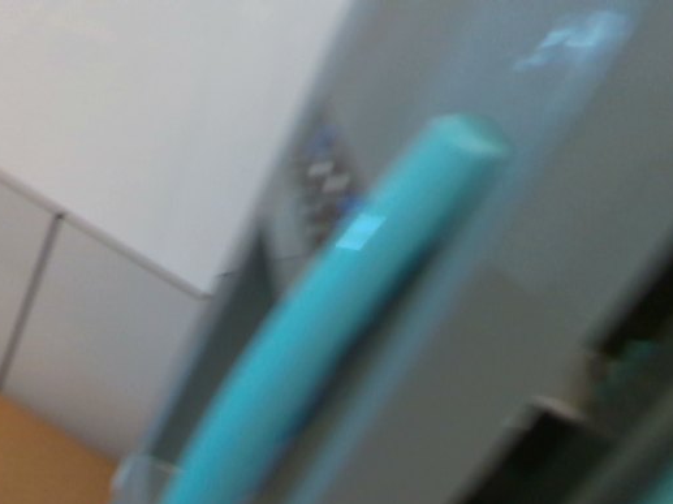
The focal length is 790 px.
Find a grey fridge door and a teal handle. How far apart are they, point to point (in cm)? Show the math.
Grey fridge door: pixel (490, 339), depth ~ 21.0 cm
Teal handle: pixel (307, 352), depth ~ 22.3 cm
Gap in the image plane ~ 4.8 cm
Depth gap = 22.3 - 21.0 = 1.3 cm
Total distance = sqrt(gap in the image plane**2 + depth gap**2) = sqrt(4.8**2 + 1.3**2) = 5.0 cm
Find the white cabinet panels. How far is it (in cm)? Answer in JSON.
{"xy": [73, 300], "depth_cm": 66.9}
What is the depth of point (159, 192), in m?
0.61
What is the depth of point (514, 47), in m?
0.20
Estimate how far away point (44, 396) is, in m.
0.72
